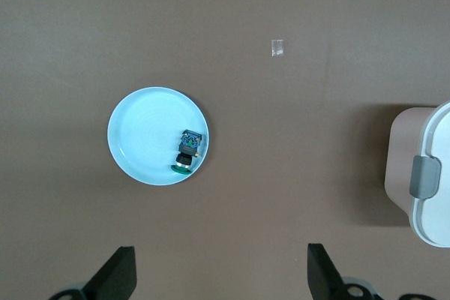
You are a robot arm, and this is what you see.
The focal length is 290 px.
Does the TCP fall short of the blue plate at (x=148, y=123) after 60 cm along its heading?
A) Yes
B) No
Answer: B
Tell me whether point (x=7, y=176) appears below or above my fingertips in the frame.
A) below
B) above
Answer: B
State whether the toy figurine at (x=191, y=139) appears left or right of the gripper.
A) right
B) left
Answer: B
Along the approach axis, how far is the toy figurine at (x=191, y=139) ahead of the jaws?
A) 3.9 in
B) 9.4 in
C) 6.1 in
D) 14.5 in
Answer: D
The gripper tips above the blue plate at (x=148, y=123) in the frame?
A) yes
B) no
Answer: B
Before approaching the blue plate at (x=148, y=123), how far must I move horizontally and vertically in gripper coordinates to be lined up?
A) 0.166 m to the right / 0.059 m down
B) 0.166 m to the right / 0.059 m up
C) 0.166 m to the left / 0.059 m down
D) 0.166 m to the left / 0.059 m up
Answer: D
